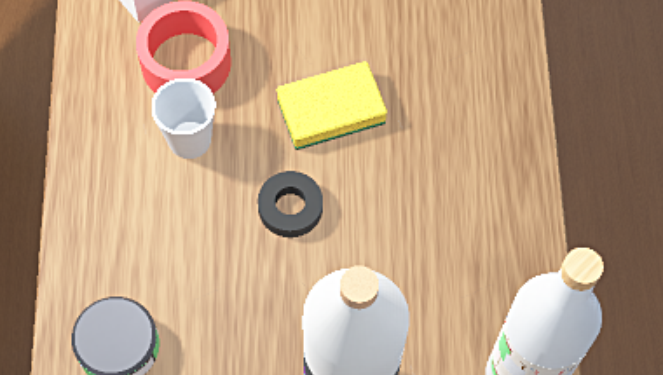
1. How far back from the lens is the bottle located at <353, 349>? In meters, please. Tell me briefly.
Seen from the camera, the bottle located at <353, 349> lies at a depth of 1.01 metres.
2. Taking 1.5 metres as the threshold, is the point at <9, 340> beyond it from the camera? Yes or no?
Yes
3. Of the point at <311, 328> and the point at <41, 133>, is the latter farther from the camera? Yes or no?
Yes
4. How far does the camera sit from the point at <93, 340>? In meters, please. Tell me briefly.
The depth of the point at <93, 340> is 1.24 metres.
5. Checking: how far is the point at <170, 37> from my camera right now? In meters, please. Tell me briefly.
The range from the camera to the point at <170, 37> is 1.43 metres.
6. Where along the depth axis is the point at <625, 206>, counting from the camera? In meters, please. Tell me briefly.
Measured from the camera, the point at <625, 206> is 2.38 metres away.
